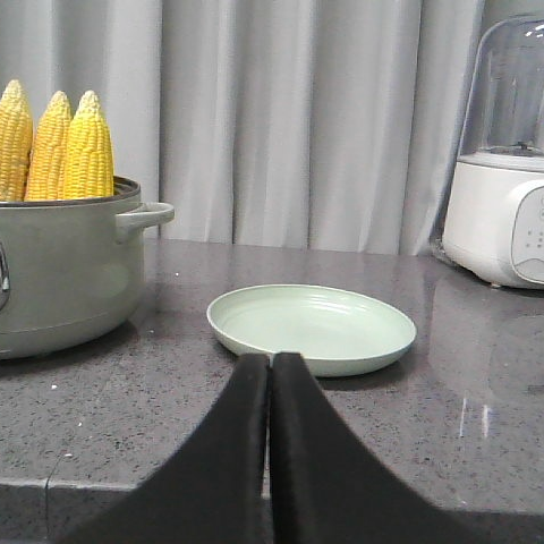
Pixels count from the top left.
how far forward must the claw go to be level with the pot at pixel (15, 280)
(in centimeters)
28.7 cm

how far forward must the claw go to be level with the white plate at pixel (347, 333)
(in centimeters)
39.3 cm

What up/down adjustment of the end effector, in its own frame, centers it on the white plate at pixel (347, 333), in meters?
Down: 0.204 m

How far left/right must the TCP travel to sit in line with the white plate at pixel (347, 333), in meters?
Right: 0.077 m

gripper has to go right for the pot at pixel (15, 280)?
No

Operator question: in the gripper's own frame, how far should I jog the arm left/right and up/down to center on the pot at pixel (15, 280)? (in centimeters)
Left: 18.7 cm, down: 9.8 cm

